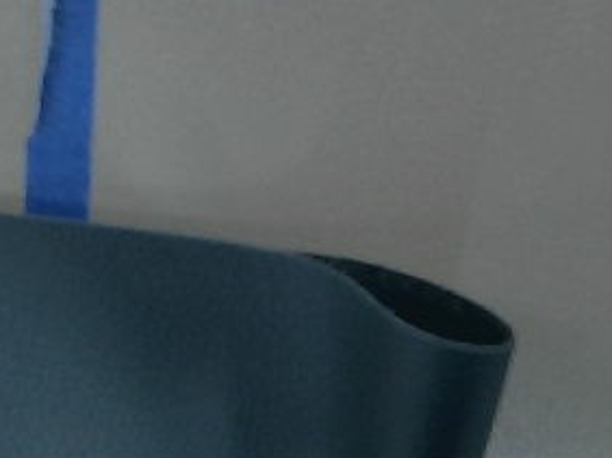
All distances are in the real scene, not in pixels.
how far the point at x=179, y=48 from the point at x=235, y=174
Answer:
0.8 inches.
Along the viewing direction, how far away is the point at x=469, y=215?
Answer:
6.0 inches.
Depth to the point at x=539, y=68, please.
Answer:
5.6 inches.
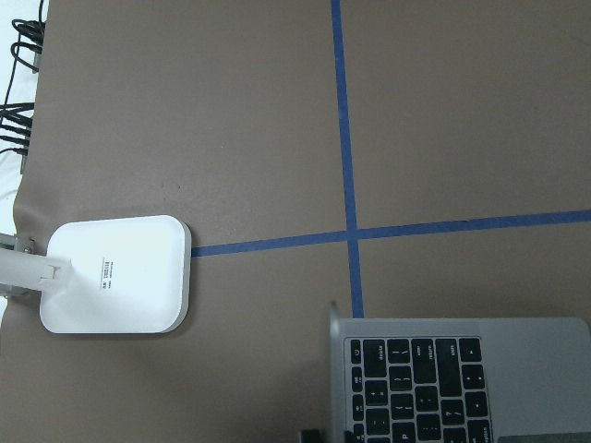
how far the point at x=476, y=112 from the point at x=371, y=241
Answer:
6.2 inches.
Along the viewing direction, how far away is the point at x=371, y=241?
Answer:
15.9 inches.
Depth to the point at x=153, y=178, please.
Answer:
19.1 inches.
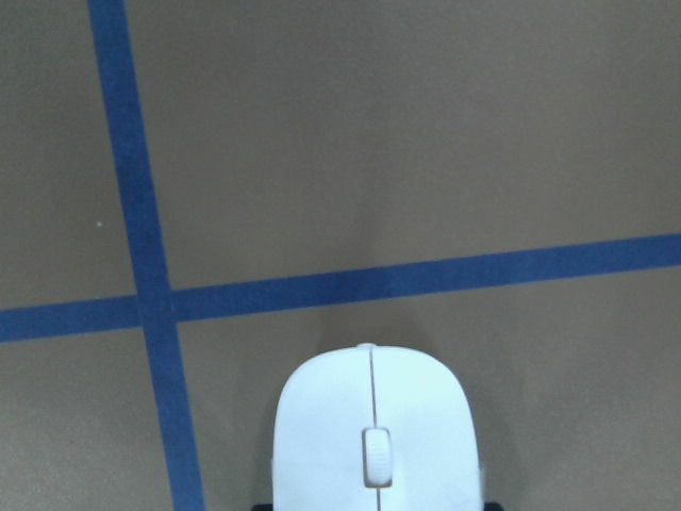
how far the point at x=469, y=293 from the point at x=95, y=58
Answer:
5.0 inches.
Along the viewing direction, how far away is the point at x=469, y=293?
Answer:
6.0 inches.
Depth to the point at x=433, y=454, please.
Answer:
5.2 inches.
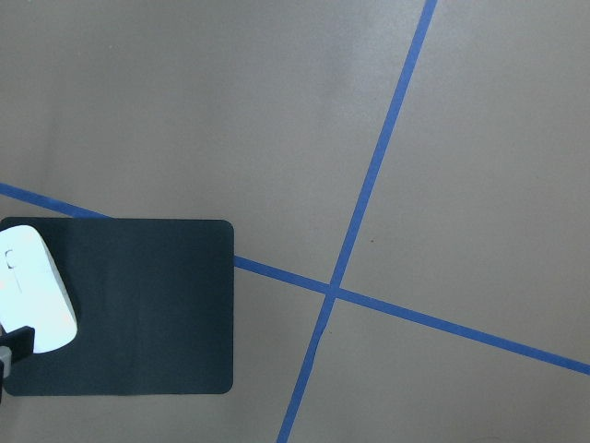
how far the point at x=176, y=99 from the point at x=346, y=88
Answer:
6.5 inches.
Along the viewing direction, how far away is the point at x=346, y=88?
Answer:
16.6 inches.
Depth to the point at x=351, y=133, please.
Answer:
16.6 inches.
